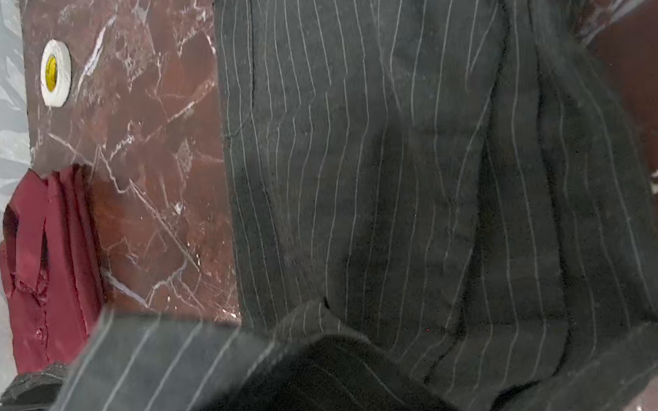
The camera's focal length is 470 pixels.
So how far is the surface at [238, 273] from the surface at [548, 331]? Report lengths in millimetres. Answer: About 203 mm.
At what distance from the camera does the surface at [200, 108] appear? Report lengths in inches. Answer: The surface at [200, 108] sits about 15.3 in away.
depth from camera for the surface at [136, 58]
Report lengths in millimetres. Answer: Looks like 454 mm.
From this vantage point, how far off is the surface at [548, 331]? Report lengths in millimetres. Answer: The depth is 207 mm.
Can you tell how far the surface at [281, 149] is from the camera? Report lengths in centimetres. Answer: Its depth is about 30.3 cm.
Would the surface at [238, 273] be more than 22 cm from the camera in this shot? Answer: Yes
